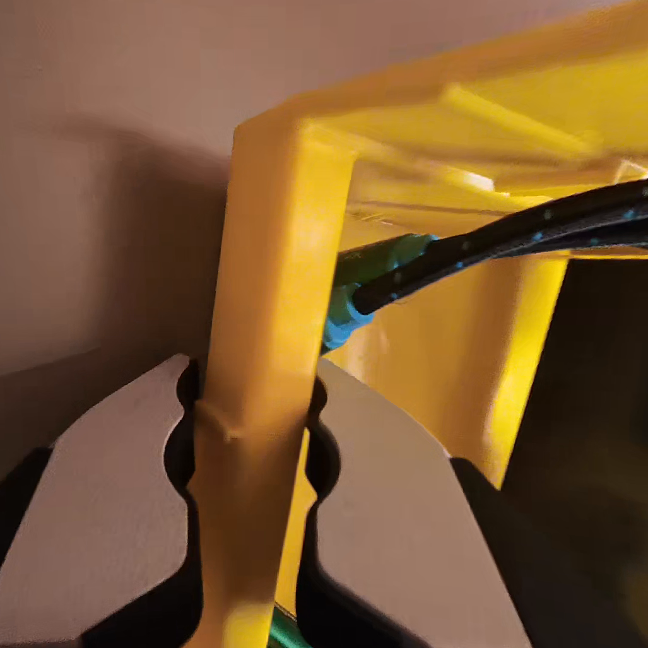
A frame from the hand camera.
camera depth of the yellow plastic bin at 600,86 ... 69 millimetres
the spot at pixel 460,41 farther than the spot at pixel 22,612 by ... 123 millimetres
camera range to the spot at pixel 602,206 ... 93 millimetres
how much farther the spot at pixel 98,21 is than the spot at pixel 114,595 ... 59 millimetres
